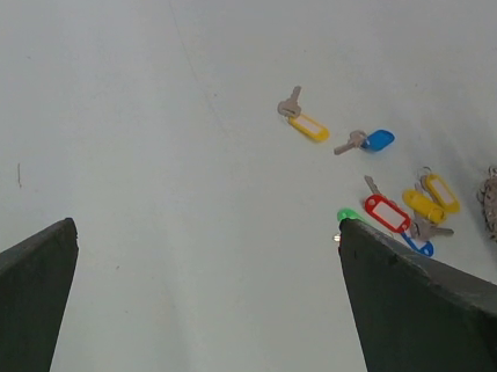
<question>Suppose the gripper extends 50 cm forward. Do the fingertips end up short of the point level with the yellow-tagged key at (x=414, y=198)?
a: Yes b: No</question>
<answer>b</answer>
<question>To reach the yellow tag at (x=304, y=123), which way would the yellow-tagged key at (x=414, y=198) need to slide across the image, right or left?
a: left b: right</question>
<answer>a</answer>
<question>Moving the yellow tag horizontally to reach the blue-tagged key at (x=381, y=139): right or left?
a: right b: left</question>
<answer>a</answer>
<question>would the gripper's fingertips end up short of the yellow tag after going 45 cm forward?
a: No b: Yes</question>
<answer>a</answer>
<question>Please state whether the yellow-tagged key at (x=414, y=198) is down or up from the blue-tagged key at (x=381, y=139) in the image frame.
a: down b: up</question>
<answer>a</answer>
